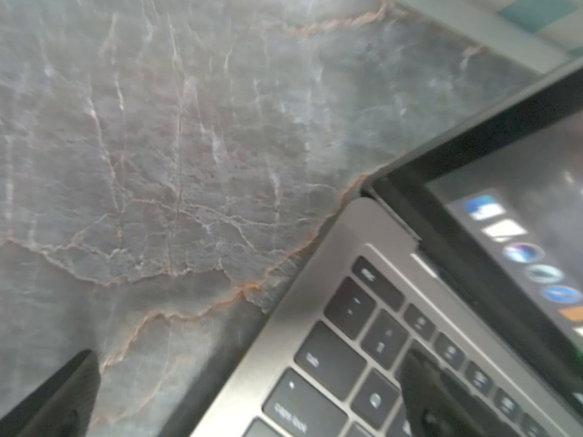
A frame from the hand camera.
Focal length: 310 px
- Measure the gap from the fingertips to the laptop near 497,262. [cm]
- approximately 10.0 cm
